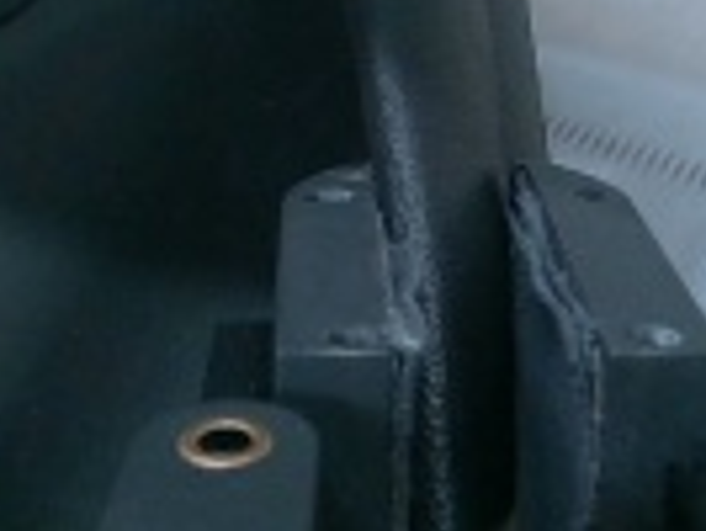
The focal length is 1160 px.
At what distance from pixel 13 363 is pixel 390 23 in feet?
0.251

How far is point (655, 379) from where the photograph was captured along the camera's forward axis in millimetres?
74

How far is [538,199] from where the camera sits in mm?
94

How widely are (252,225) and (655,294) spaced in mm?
80

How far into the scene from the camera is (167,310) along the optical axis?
0.146m

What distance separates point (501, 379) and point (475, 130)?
0.022 metres

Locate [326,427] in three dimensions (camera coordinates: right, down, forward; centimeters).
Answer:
(-0.2, 1.0, 7.6)

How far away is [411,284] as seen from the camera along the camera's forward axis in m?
0.086

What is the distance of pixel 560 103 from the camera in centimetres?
19.0

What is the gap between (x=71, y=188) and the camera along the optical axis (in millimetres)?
160

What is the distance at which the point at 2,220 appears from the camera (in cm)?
16.1

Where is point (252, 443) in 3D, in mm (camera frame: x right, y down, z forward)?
(-6, 11, 72)

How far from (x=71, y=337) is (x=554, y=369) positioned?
84 mm

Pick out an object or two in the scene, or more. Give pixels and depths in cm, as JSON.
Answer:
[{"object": "flip-flop", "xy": [50, 225], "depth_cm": 15.8}]

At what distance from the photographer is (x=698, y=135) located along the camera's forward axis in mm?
182
